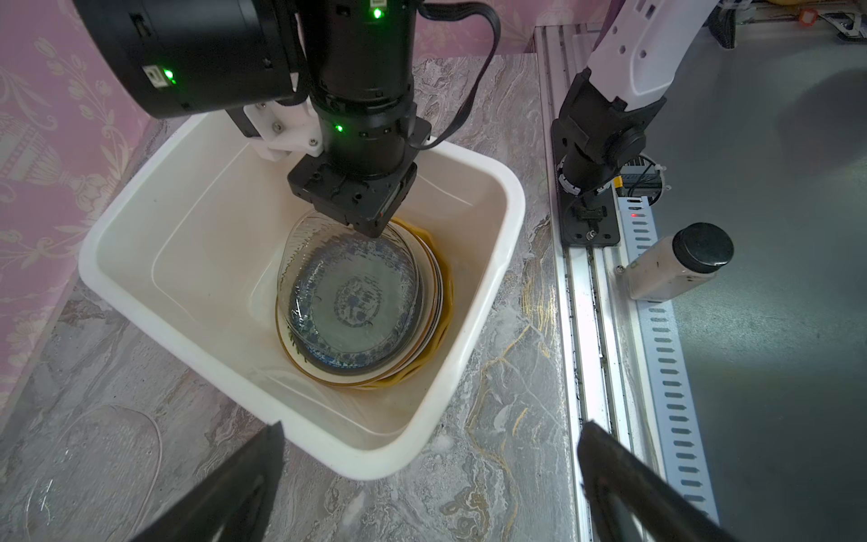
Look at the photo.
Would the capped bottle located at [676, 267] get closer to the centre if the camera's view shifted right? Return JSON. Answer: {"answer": "yes"}
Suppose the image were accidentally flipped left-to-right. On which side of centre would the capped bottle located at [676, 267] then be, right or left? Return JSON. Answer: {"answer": "left"}
